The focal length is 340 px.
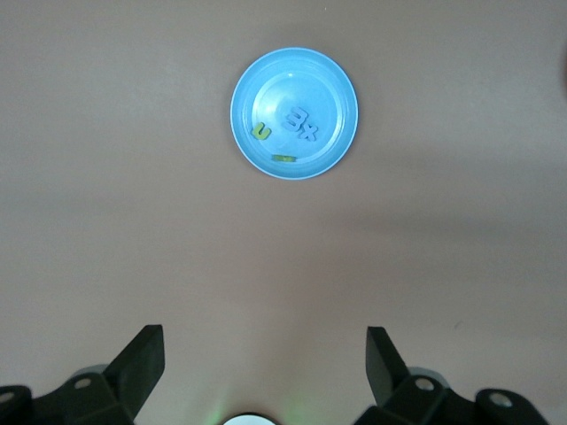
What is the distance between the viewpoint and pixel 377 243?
24.12 inches

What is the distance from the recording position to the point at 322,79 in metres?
0.533

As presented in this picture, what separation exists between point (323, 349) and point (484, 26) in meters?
0.617

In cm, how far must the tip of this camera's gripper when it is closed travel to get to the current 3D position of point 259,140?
44.3

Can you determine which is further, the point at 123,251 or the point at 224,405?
the point at 224,405

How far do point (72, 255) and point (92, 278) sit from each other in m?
0.057

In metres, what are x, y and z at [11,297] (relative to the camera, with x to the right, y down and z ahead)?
(-0.542, 0.161, 0.670)

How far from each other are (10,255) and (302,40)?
660mm

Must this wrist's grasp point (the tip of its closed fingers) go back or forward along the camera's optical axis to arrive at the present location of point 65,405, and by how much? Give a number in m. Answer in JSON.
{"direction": "back", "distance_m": 0.068}

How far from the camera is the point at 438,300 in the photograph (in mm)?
639

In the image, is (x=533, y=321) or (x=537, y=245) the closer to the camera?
(x=537, y=245)

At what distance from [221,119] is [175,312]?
0.379 m

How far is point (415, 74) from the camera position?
53.7 centimetres

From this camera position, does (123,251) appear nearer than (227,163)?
No

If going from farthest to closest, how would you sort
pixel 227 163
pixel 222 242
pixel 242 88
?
1. pixel 222 242
2. pixel 227 163
3. pixel 242 88

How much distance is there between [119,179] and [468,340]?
28.18 inches

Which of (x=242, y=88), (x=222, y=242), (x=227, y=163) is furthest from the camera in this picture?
(x=222, y=242)

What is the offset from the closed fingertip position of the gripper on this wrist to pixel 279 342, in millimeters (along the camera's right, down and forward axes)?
(-3, 186, 511)

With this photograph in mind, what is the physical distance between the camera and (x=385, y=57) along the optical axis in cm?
53.2

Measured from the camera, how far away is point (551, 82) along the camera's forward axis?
53.3 centimetres

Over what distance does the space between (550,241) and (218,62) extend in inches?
25.40

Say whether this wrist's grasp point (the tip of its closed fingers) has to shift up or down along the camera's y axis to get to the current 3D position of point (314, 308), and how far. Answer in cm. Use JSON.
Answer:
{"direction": "down", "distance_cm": 11.3}

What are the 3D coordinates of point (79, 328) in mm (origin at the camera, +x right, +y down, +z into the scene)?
(-416, 225, 684)

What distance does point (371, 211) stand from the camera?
0.597m

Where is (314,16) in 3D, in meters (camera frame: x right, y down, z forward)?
(0.042, -0.306, 0.521)

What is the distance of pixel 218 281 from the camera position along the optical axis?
64.4cm

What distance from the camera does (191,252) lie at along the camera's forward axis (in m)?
0.631
